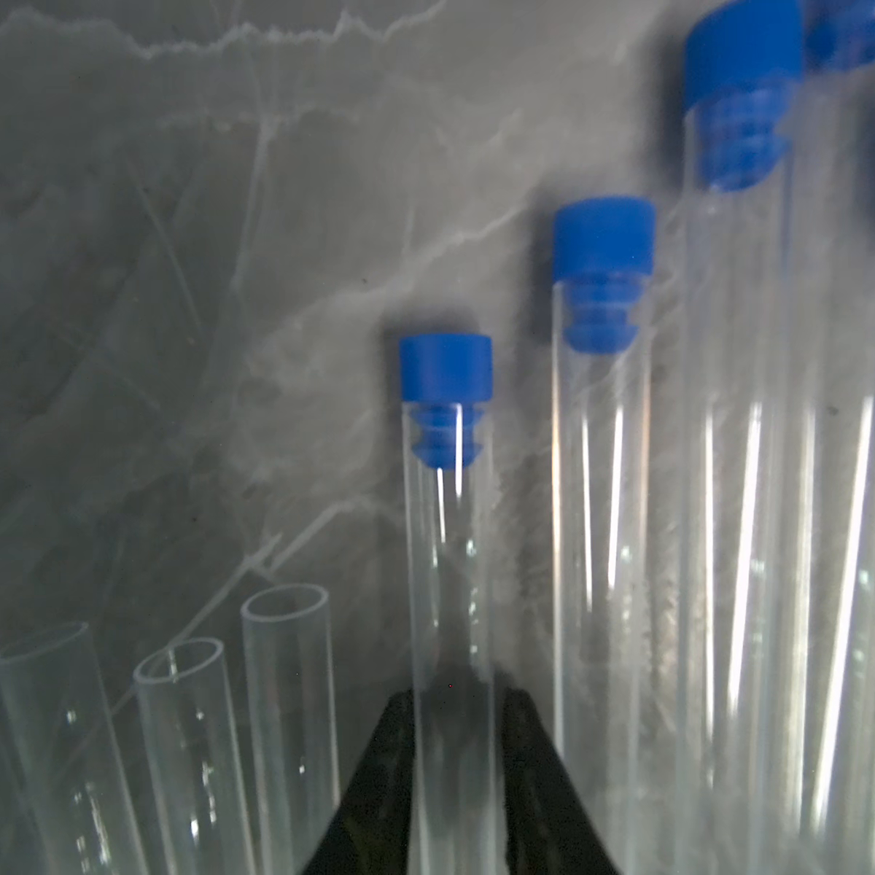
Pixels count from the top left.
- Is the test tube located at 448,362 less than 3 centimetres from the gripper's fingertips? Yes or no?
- No
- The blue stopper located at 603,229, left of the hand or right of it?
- Right
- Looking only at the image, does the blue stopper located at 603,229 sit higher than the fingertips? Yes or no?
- Yes
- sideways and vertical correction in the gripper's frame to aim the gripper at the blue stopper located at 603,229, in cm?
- Right: 1.9 centimetres, up: 8.1 centimetres
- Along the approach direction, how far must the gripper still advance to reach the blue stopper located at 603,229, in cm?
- 1.6 centimetres
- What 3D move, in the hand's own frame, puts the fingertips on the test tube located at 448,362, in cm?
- Left: 0.4 centimetres, up: 6.2 centimetres, forward: 1.5 centimetres
